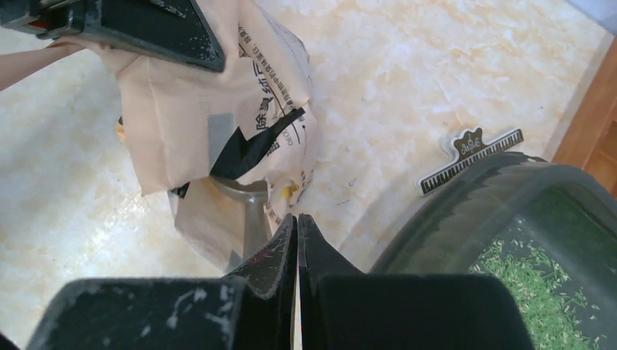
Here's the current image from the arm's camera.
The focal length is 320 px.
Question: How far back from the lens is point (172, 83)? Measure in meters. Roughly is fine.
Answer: Roughly 0.16 meters.

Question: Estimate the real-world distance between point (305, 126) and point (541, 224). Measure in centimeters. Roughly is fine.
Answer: Roughly 29 centimeters.

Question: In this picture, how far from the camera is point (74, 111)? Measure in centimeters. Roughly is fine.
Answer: Roughly 32 centimeters.

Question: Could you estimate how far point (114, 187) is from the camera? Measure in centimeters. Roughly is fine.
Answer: Roughly 31 centimeters.

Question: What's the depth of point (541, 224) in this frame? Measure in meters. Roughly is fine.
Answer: Roughly 0.34 meters.

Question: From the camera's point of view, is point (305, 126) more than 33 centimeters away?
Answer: No.

